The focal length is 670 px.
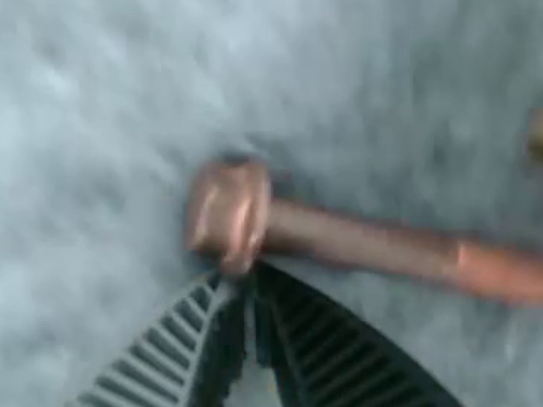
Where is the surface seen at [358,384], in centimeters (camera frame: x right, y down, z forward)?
(1.3, 2.6, 9.6)

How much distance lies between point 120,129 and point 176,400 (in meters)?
0.050

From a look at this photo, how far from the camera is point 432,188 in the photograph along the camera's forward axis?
129 millimetres

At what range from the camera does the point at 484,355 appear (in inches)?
5.38

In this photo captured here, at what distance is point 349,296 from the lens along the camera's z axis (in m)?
0.131

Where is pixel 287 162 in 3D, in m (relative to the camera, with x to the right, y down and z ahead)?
(0.003, -0.008, 0.125)

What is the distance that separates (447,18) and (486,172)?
0.031 meters

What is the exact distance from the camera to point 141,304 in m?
0.126

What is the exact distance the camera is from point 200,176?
122 mm

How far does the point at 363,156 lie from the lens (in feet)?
0.414

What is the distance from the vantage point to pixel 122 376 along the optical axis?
9.7 cm

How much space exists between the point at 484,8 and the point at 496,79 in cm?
1.3

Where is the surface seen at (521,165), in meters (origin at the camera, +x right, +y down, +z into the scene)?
(0.050, -0.008, 0.130)

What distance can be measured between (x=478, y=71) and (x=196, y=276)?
0.217 ft

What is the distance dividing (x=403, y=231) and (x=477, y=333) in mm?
28

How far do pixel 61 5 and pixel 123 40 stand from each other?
0.037ft

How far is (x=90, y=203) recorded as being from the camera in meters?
0.122

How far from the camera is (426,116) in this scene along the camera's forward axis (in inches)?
4.96
